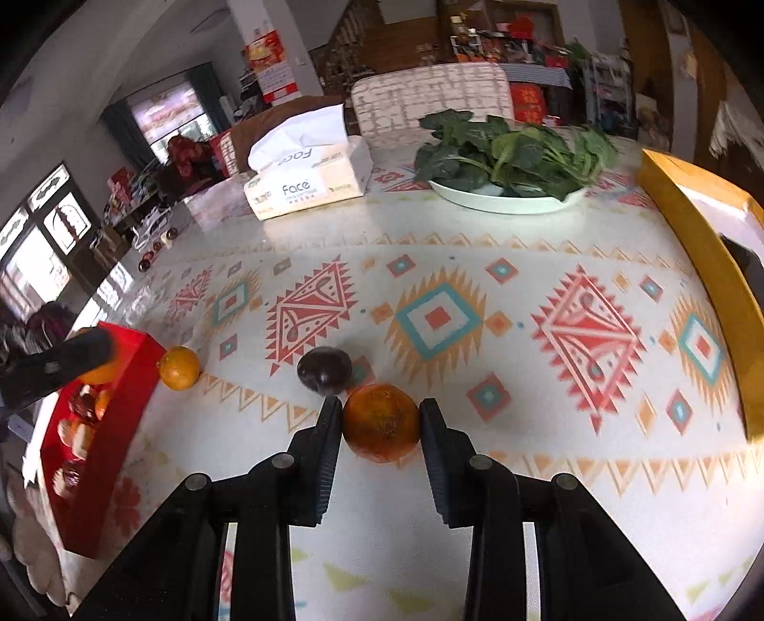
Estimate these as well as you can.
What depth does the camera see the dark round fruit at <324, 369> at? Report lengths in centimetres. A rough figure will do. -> The depth is 14 centimetres.
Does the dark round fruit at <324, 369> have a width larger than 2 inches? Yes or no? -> no
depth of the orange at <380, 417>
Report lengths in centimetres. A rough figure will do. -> It's 11 centimetres away.
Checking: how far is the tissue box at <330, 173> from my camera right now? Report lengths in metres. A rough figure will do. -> About 0.27 metres.
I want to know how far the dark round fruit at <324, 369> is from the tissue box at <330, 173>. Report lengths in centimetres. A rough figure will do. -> My estimate is 22 centimetres.
